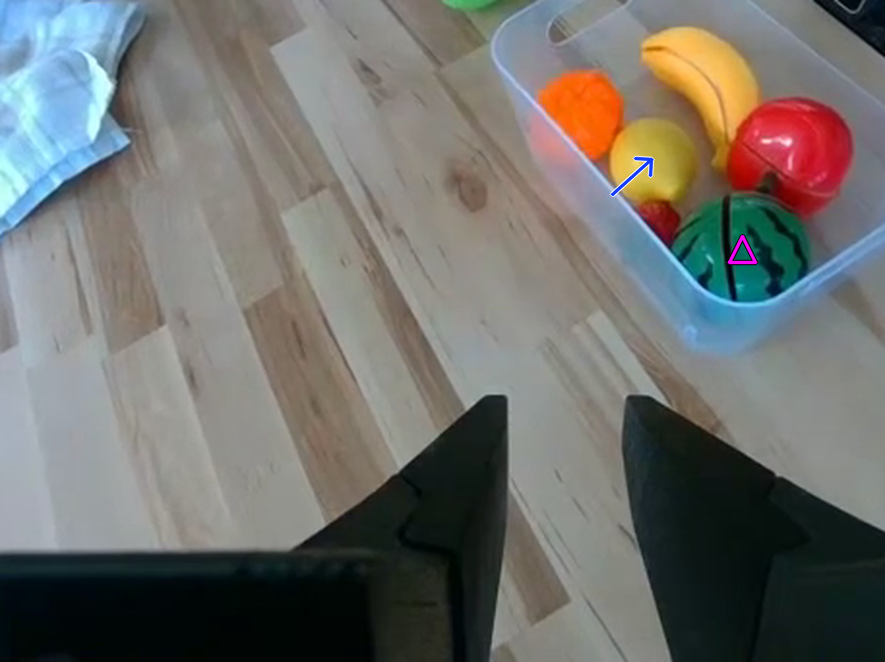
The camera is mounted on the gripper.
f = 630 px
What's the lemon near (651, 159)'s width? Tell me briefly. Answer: In reality, the lemon near (651, 159) is 0.048 m wide.
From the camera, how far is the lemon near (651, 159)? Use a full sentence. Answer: From the lens, the lemon near (651, 159) is about 0.323 m away.
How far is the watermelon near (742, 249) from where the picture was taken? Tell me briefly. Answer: The watermelon near (742, 249) is at a depth of 0.277 m.
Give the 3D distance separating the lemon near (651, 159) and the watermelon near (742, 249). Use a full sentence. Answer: The segment joining the lemon near (651, 159) and the watermelon near (742, 249) has a length of 0.075 m.
